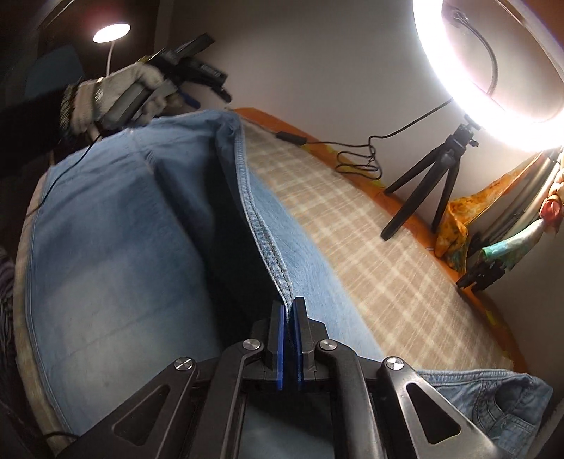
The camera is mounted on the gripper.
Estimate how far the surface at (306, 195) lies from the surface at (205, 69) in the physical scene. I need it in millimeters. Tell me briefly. The 3D distance between the surface at (205, 69) and the surface at (306, 195) comes to 244 millimeters.
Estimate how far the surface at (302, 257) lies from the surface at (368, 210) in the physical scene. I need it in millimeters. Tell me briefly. The 3D distance between the surface at (368, 210) and the surface at (302, 257) comes to 186 millimeters.
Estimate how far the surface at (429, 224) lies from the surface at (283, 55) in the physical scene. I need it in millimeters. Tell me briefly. The 3D distance between the surface at (283, 55) and the surface at (429, 224) comes to 496 millimeters.
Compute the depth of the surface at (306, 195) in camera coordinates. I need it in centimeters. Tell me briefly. The distance between the lens and the surface at (306, 195) is 28.2 centimeters.
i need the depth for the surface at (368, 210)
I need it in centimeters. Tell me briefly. The distance between the lens and the surface at (368, 210) is 29.6 centimeters.
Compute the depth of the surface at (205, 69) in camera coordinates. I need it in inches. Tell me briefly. In camera coordinates, the surface at (205, 69) has a depth of 9.0 inches.
